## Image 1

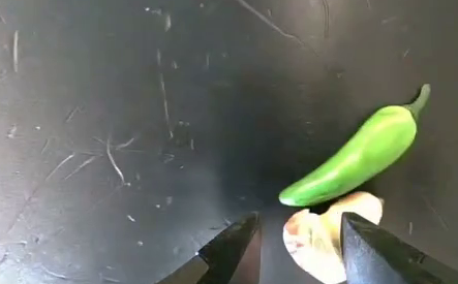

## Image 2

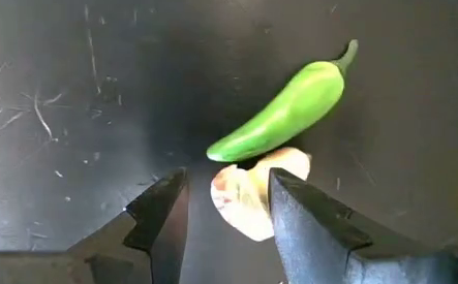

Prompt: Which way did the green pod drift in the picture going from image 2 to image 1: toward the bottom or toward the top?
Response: Toward the bottom.

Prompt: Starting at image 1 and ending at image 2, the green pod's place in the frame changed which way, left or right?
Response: Left.

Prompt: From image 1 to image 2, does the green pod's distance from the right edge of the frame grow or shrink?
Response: Grow.

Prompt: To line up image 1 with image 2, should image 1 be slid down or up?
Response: Up.

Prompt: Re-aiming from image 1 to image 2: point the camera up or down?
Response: Down.

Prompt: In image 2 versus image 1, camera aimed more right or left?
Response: Right.

